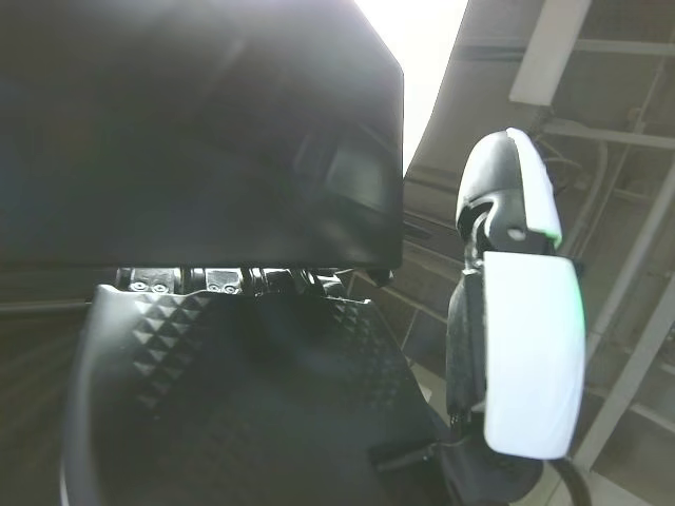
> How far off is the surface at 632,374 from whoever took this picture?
About 1.88 m.
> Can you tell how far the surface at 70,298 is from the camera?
About 0.53 m.
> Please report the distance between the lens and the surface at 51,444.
About 0.43 m.
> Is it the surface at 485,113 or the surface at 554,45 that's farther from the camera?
The surface at 485,113.
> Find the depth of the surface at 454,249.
About 2.43 m.
